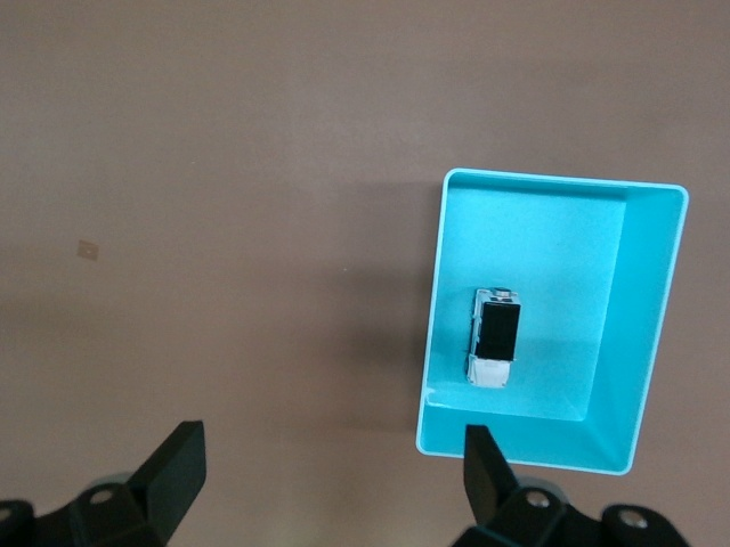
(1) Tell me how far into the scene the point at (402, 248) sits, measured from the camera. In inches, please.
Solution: It's roughly 22.2 in from the lens.
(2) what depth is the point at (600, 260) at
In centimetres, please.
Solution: Depth: 54.6 cm.
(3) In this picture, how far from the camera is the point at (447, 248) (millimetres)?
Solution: 559 mm from the camera.
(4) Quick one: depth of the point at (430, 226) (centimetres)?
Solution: Estimated at 55.6 cm.
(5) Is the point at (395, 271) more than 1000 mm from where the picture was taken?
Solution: no
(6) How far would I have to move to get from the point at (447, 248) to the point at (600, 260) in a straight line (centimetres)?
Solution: Approximately 19.0 cm.
